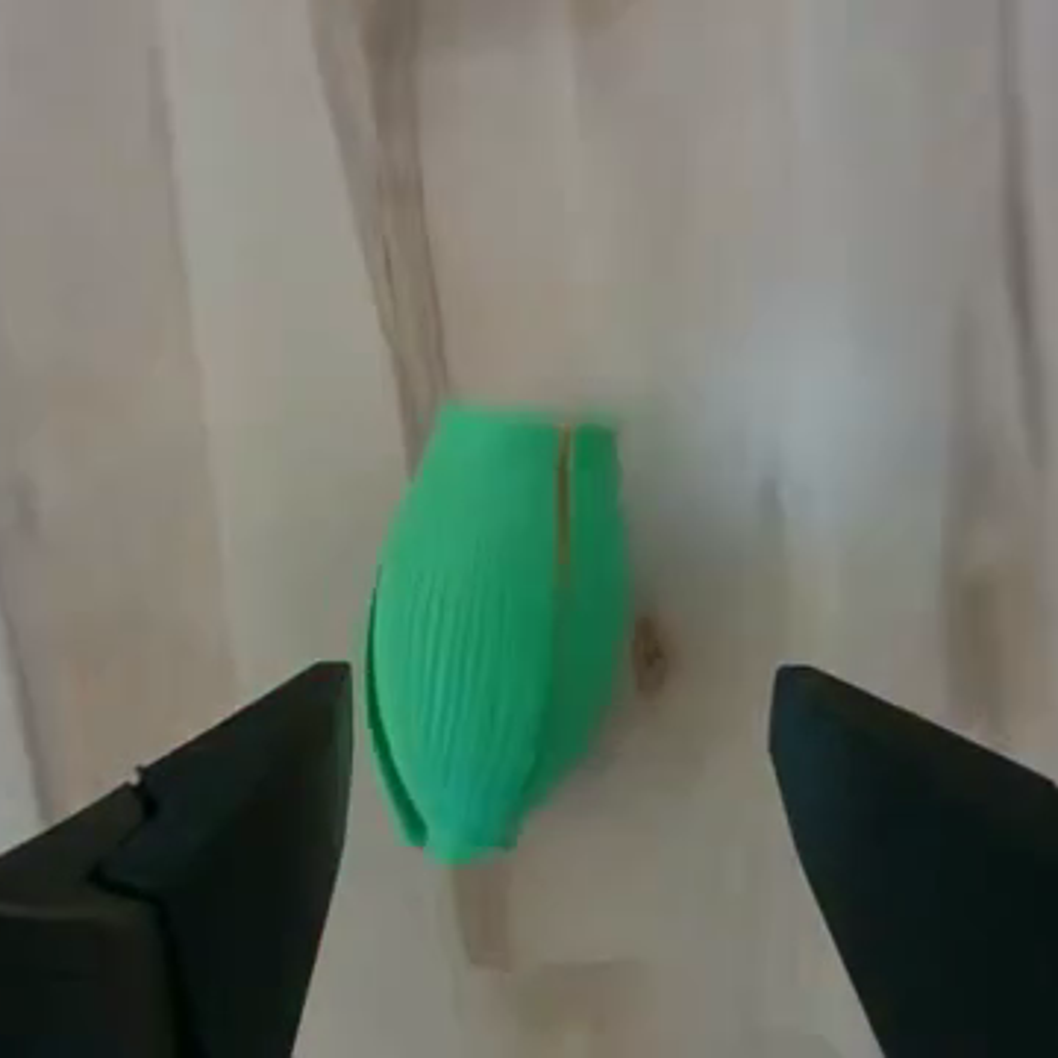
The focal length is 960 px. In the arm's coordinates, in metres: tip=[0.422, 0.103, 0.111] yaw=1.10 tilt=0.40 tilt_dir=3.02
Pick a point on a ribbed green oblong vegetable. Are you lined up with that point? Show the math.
Ribbed green oblong vegetable: pixel (501, 601)
Spot straight below the gripper: (590, 642)
Error right in the picture ≈ -0.017 m
Error up in the picture ≈ 0.009 m
Picture right, in the arm's axes = (cos(yaw), sin(yaw)) = (cos(1.10), sin(1.10)) = (0.454, 0.891)
Picture up, in the arm's axes = (-sin(yaw), cos(yaw)) = (-0.891, 0.454)
Move = error right × picture right + error up × picture up = -0.017 × (0.454, 0.891) + 0.009 × (-0.891, 0.454) = (-0.016, -0.011) m
Target = tip + move = (0.422, 0.103) + (-0.016, -0.011) = (0.406, 0.092) m
Length of the move = √((-0.016)² + (-0.011)²) = 0.019 m
Lined up (within 0.02 m)? 0.019 < 0.02, so yes
